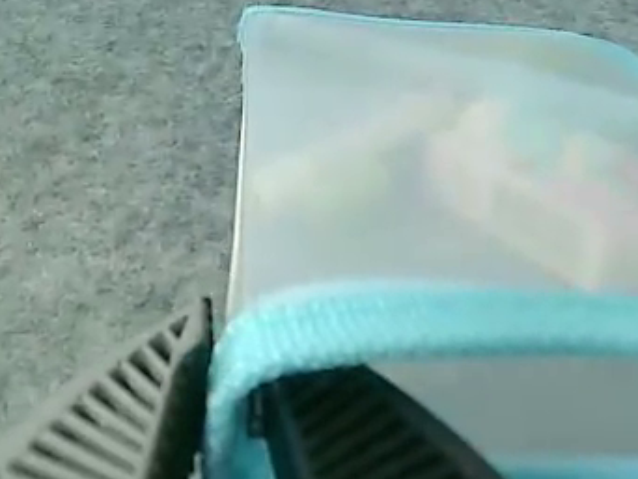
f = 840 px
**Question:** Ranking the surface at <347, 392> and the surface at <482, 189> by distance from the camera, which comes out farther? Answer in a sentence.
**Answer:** Of the surface at <347, 392> and the surface at <482, 189>, the one farther from the camera is the surface at <482, 189>.

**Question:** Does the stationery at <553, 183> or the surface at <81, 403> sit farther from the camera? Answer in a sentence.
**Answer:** Between the stationery at <553, 183> and the surface at <81, 403>, the object deeper in the scene is the stationery at <553, 183>.

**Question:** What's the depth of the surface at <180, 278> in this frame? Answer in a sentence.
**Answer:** In camera coordinates, the surface at <180, 278> has a depth of 23.6 centimeters.

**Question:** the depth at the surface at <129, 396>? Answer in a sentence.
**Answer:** In this image, the depth of the surface at <129, 396> is roughly 10.6 centimeters.

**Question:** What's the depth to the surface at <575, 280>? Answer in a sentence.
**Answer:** Along the camera's viewing axis, the surface at <575, 280> is 20.2 centimeters out.

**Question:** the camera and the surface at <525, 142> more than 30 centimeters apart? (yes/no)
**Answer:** No.

